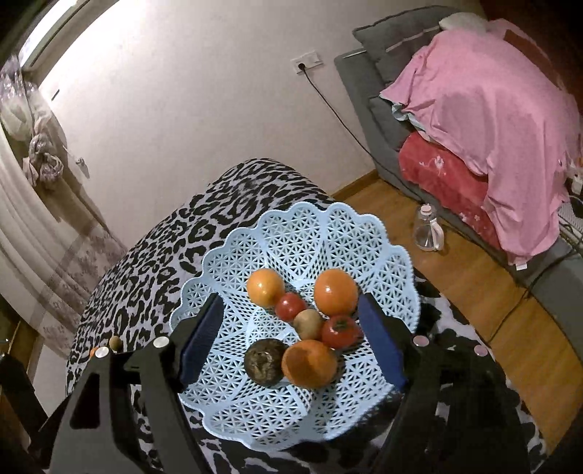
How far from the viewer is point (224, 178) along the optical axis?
0.543 m

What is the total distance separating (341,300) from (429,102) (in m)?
1.041

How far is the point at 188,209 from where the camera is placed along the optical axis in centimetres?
52.5

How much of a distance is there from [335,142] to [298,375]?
1.333 meters

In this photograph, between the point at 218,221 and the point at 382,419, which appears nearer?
the point at 382,419

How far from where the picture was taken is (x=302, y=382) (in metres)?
0.132

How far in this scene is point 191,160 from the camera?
108.9 centimetres

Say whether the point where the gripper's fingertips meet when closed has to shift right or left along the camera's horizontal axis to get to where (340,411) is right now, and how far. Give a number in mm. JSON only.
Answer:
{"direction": "right", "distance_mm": 30}

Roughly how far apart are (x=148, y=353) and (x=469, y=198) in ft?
3.357

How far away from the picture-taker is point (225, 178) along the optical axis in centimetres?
53.7

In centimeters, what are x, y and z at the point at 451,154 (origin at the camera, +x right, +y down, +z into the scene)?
(70.3, -36.7, 73.2)

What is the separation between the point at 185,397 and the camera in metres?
0.128

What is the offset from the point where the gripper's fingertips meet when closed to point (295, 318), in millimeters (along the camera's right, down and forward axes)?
(4, 30, 50)

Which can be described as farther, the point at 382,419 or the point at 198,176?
the point at 198,176

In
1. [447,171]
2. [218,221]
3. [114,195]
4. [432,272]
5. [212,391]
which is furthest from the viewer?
[114,195]

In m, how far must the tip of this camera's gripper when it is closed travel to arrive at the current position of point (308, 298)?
0.087

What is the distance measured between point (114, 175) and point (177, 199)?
44.6cm

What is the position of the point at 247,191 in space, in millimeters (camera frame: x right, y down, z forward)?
(-81, -94, 428)

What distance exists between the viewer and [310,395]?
14.0 cm

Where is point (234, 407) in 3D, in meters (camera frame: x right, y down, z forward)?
(-0.043, 0.132, 0.135)

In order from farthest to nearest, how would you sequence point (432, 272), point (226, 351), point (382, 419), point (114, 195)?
point (114, 195)
point (432, 272)
point (226, 351)
point (382, 419)

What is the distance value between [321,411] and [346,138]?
1393 millimetres

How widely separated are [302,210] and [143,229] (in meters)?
1.345

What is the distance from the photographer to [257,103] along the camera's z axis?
102.9 cm

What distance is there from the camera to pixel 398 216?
45.50 inches

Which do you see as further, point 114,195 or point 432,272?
point 114,195

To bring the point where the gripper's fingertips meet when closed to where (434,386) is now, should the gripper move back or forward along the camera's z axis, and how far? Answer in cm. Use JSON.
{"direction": "back", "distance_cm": 8.2}
